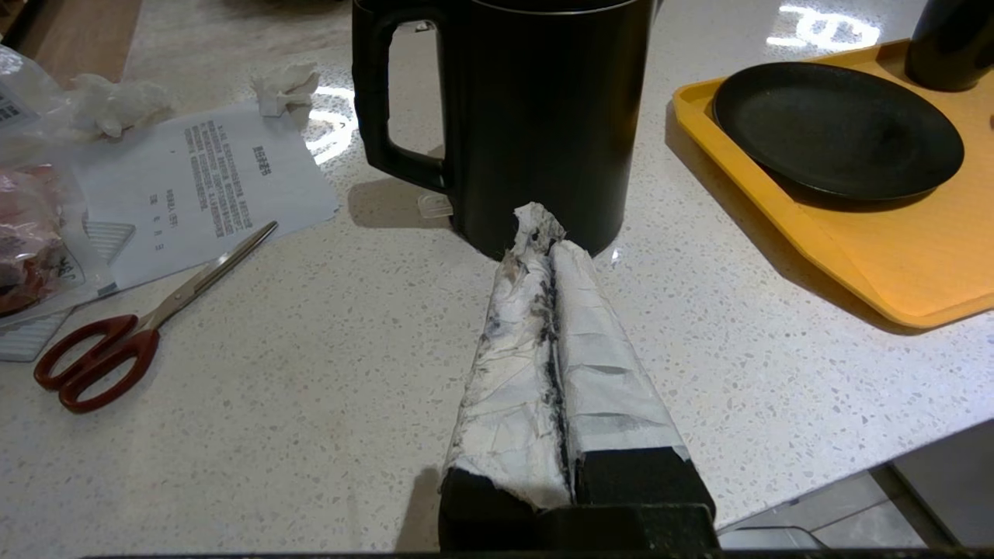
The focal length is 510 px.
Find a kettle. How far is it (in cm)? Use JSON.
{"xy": [536, 117], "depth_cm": 28.2}
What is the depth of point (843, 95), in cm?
48.2
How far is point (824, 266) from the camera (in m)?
0.336
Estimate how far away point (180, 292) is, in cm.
36.1
